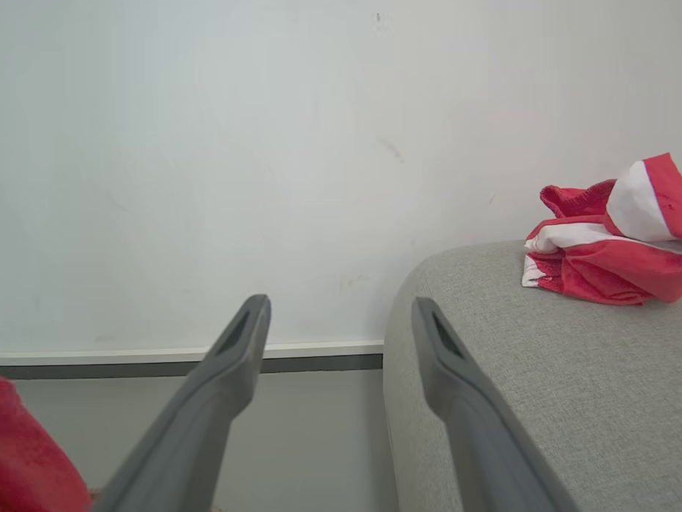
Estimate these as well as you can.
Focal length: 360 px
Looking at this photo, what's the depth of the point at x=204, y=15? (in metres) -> Roughly 0.457 m.
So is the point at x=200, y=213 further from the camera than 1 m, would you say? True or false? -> False.
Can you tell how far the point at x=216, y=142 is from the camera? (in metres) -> Roughly 0.525 m.
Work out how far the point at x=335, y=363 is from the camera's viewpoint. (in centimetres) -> Roughly 71.2 cm.
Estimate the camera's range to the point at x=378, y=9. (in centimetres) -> Roughly 45.6 cm.
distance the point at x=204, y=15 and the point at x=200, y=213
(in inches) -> Roughly 10.3 in.
